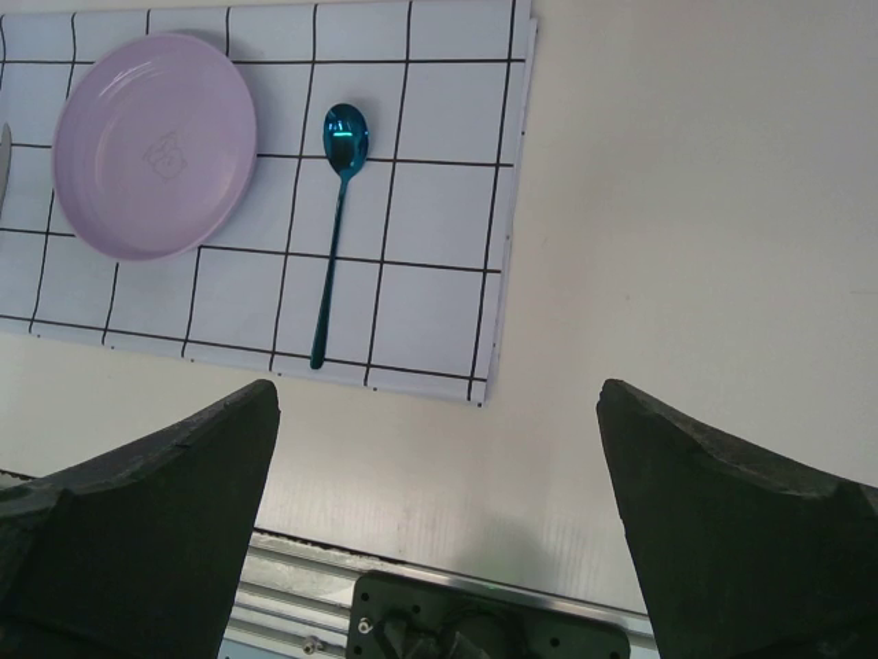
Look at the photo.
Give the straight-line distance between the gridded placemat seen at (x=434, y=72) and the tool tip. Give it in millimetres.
353 mm
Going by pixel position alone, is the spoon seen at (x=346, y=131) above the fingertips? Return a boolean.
true
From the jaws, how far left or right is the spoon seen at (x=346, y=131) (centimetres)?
left 7.0 cm
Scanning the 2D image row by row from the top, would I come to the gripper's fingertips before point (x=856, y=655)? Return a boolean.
true
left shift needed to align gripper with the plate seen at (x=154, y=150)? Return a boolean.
true
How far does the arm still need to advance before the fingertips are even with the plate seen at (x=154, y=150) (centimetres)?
33.9 cm
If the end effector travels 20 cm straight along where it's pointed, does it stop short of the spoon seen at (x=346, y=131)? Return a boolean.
true
